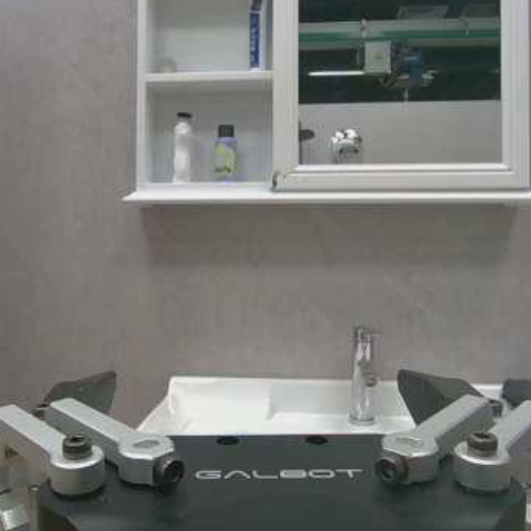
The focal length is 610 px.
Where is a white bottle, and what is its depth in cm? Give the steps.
Position in the image: (182, 131)
Endpoints: (183, 113), (183, 182)
Span in the image = 182 - 113 = 69 px
Actual span ~ 3.9 cm
Depth = focal length * actual span / span in the image = 610 * 3.9 / 69 = 34.5 cm
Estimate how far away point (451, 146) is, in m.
0.324
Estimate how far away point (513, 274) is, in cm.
33.4
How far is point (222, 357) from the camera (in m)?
0.352
